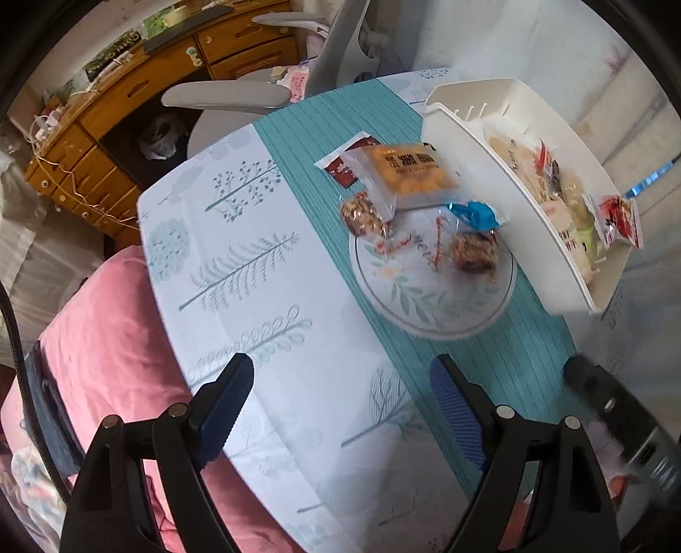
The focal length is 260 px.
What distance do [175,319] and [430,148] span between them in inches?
14.11

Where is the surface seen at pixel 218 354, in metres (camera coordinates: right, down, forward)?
(-0.130, 0.071, 0.256)

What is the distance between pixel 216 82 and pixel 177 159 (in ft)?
3.048

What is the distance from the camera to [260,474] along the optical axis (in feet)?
0.738

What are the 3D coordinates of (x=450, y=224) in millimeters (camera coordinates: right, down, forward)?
(131, -76, 284)

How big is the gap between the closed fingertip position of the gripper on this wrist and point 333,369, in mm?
129

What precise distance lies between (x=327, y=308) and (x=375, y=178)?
0.142 meters

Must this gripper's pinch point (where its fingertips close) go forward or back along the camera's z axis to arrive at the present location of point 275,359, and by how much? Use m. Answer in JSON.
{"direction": "forward", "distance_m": 0.124}

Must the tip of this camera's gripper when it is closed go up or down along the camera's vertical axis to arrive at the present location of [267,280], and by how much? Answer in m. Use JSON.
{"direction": "up", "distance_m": 0.044}

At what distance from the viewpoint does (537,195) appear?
261 millimetres

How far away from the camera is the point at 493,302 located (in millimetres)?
262

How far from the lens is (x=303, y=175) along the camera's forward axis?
11.91 inches

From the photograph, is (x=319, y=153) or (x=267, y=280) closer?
(x=267, y=280)

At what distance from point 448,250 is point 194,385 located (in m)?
0.325

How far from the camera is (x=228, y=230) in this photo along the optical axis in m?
0.288

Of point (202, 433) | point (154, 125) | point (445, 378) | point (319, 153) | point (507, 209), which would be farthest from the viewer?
point (154, 125)

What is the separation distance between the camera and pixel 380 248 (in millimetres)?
279

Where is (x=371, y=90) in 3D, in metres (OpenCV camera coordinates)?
(0.054, -0.330, 0.344)

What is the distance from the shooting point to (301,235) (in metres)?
0.284

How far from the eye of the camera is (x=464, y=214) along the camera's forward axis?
0.838 feet

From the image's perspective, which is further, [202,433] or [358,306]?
[358,306]

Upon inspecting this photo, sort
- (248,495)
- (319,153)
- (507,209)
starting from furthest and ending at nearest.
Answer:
(248,495)
(319,153)
(507,209)

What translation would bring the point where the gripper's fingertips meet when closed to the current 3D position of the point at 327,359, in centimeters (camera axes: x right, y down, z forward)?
(-1.2, 3.5, 12.3)

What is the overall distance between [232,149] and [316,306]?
26.0cm

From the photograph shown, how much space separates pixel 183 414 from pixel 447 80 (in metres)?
0.600

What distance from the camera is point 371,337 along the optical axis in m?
0.258
